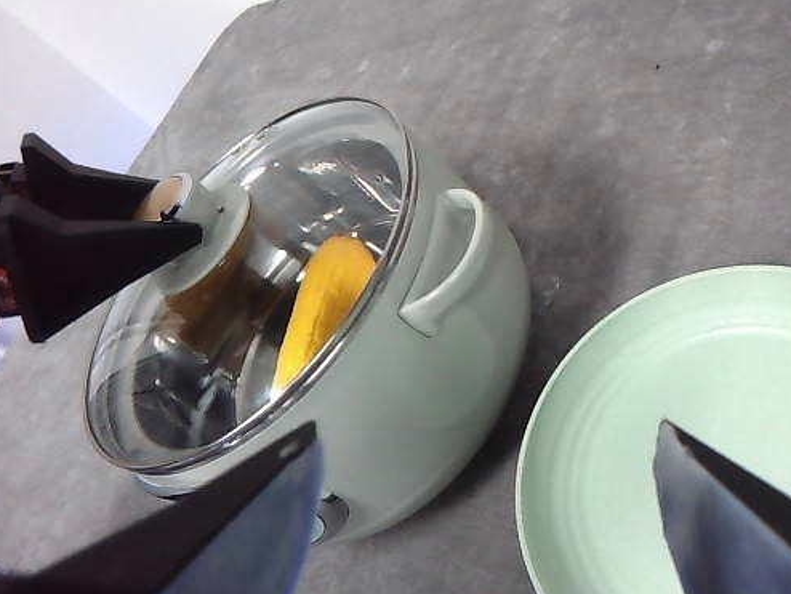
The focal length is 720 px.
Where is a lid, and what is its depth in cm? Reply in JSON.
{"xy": [180, 386], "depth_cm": 46.2}
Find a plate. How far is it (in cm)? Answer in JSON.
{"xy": [788, 367], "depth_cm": 34.4}
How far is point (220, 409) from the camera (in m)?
0.479
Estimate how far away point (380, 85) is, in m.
0.747
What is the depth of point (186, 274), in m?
0.378
